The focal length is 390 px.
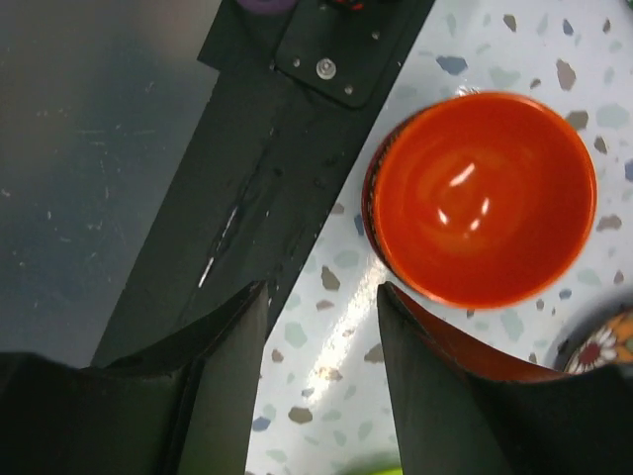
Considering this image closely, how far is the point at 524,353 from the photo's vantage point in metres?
0.301

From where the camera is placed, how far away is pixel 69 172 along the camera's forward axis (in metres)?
0.270

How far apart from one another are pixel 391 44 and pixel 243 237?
0.169 metres

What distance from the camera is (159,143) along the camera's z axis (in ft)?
0.885

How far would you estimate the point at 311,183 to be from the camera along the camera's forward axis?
11.00 inches

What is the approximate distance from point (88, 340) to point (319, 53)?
26.6 centimetres

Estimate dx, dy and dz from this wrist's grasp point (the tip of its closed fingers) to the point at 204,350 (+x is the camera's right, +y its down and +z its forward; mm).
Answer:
(-24, 5, -68)

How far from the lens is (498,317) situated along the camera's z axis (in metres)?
0.297

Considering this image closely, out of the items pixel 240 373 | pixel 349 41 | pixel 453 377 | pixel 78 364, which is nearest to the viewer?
pixel 453 377

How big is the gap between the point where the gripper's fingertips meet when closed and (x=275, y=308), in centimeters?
15.0

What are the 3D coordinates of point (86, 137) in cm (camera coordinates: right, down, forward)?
(-16.5, -7.4, 26.8)

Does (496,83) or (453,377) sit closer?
(453,377)

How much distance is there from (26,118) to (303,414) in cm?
29.2

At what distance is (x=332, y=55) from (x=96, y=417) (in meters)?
0.267

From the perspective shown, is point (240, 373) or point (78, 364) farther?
point (78, 364)

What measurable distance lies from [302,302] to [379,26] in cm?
20.1

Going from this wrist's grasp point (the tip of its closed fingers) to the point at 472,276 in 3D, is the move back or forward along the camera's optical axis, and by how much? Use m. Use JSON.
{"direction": "forward", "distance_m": 0.070}

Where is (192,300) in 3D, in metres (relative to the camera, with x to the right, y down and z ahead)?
(-0.097, 0.042, 0.286)

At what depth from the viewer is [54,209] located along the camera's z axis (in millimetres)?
273

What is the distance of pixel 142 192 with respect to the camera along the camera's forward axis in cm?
27.4

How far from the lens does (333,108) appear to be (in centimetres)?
27.3

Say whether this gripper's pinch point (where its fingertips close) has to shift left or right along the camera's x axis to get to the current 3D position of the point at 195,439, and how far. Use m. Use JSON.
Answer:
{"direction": "left", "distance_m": 0.021}

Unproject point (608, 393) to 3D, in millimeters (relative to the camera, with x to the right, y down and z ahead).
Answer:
(25, 13, 33)

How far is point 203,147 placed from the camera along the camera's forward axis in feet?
0.890

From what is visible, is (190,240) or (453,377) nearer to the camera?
(453,377)

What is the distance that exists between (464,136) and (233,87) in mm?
157

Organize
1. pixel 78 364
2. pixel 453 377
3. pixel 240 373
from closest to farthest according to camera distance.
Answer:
pixel 453 377, pixel 240 373, pixel 78 364
